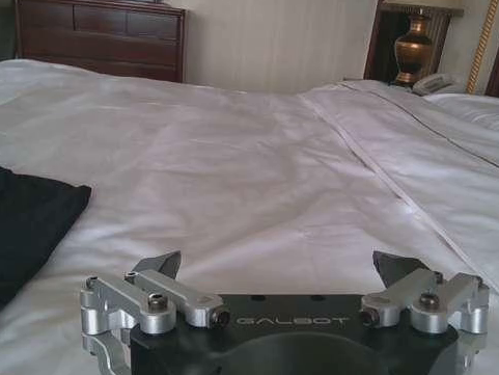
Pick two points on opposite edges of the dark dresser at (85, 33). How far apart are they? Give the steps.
Actual span ≈ 114.0 cm
Opposite edges: (16, 26), (182, 44)
Apparent span = √((182 − 16)² + (44 − 26)²) = 167 px
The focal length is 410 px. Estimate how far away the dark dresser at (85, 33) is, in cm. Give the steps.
Depth = focal length × actual span / apparent span = 410 × 114.0 / 167 = 279.9 cm
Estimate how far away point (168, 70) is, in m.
2.998
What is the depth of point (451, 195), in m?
0.647
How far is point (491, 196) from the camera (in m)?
0.613
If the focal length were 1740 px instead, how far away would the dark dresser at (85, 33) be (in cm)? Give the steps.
Depth = focal length × actual span / apparent span = 1740 × 114.0 / 167 = 1187.8 cm
